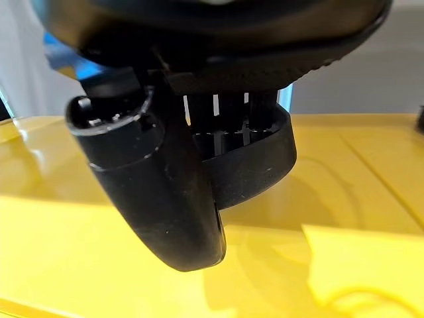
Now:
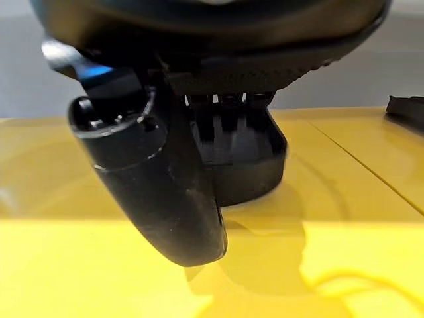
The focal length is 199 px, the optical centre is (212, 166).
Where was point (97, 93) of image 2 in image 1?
on the gripper
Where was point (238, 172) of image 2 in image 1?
moved
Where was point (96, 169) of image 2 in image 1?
on the gripper
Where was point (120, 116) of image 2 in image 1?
on the gripper
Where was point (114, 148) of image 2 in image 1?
on the gripper
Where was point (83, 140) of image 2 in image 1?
on the gripper
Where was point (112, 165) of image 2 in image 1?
on the gripper
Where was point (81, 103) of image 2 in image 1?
on the gripper
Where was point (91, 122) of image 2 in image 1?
on the gripper
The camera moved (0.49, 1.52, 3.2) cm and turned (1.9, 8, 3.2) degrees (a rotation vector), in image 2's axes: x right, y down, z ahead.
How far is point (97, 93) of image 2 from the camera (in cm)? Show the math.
Match in image 1: it moves with the camera, so can't triangulate
Depth ≈ 5.0 cm
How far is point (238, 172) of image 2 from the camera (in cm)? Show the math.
Match in image 1: it moved, so can't triangulate
Depth ≈ 12.3 cm
